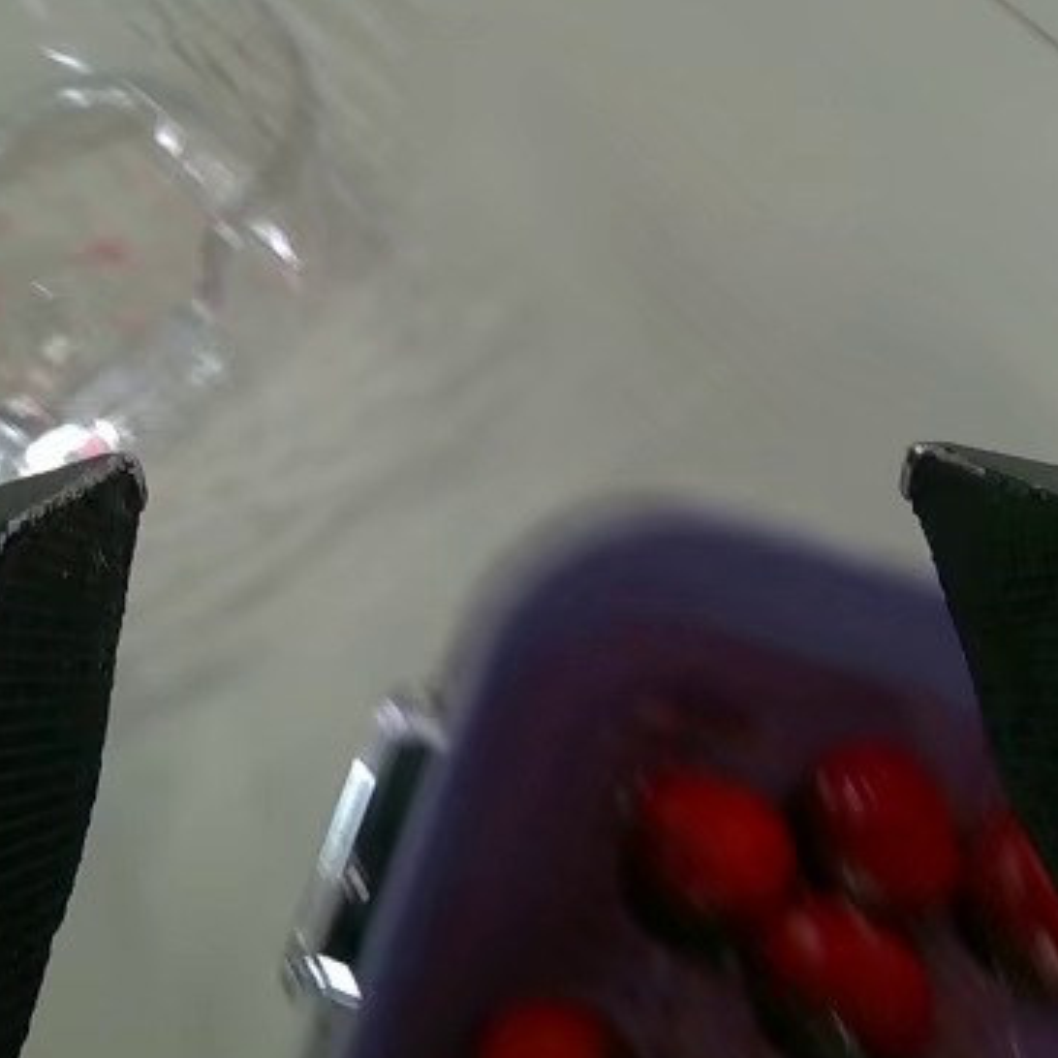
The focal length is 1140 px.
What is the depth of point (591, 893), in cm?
21.5
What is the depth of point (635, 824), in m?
0.21
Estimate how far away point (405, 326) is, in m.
0.31
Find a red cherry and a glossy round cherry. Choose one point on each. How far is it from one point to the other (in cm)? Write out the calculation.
Red cherry: at (879, 815), depth ≈ 20.4 cm
Glossy round cherry: at (544, 1044), depth ≈ 19.4 cm
Offset across the image ≈ 7.1 cm
Depth offset = 20.4 − 19.4 = 1.0 cm
Distance = √(offset across the image² + depth offset²) = √(7.1² + 1.0²) = 7.2 cm
